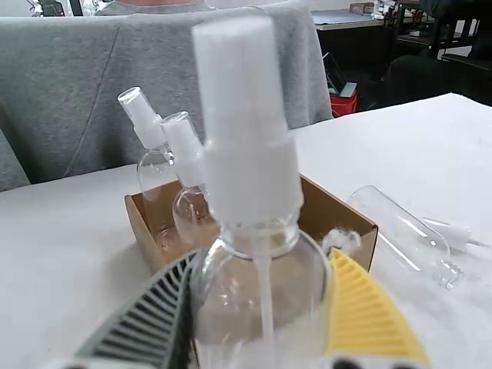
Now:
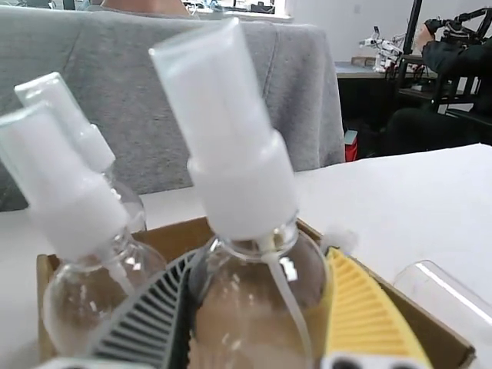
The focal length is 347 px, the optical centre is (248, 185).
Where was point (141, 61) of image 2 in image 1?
[163, 52]
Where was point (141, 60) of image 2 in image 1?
[163, 51]
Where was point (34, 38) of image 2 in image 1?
[83, 42]
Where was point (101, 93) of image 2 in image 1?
[135, 80]
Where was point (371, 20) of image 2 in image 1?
out of view
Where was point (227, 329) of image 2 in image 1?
moved
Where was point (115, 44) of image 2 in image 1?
[143, 41]
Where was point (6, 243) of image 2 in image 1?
[82, 196]
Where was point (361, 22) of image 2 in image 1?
out of view
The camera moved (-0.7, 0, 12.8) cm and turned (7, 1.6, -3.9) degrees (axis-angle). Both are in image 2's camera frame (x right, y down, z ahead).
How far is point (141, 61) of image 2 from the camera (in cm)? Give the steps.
In image 1: (163, 52)
Lens distortion: small
Without the rotation = (163, 52) rotated by (-7, -1.6, 3.9) degrees = (164, 92)
Parallax in y = 92 − 61 = 31 px
Pixels from centre = 92 − 185 = -93 px
Depth = (focal length × move down − pixels from centre × move ahead) ÷ parallax = (347 × 0 − (-93) × 12.8) ÷ 31 = (0 − (-1190.4)) ÷ 31 = 1190.4 ÷ 31 = 38.4 cm
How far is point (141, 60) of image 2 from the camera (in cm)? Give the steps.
In image 1: (163, 51)
Lens distortion: small
Without the rotation = (163, 51) rotated by (-7, -1.6, 3.9) degrees = (164, 91)
Parallax in y = 91 − 60 = 31 px
Pixels from centre = 91 − 185 = -94 px
Depth = (focal length × move down − pixels from centre × move ahead) ÷ parallax = (347 × 0 − (-94) × 12.8) ÷ 31 = (0 − (-1203.2)) ÷ 31 = 1203.2 ÷ 31 = 38.8 cm
